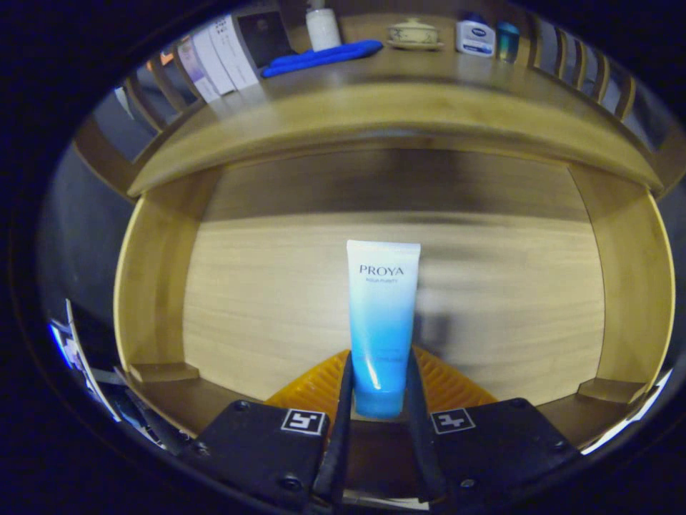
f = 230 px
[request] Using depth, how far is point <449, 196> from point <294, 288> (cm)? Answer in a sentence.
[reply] Measured in 3D, the distance from point <449, 196> to point <294, 288> is 18.0 centimetres.
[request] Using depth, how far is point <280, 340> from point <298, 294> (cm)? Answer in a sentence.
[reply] Measured in 3D, the distance from point <280, 340> to point <298, 294> is 5.3 centimetres.
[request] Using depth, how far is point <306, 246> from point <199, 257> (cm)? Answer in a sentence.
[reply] Measured in 3D, the distance from point <306, 246> to point <199, 257> is 15.9 centimetres.
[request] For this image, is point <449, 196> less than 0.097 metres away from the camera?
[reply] No
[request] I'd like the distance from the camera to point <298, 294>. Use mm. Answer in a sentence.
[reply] From where the picture was taken, point <298, 294> is about 206 millimetres away.
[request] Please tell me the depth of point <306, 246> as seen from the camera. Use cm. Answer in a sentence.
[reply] Point <306, 246> has a depth from the camera of 22.2 centimetres.
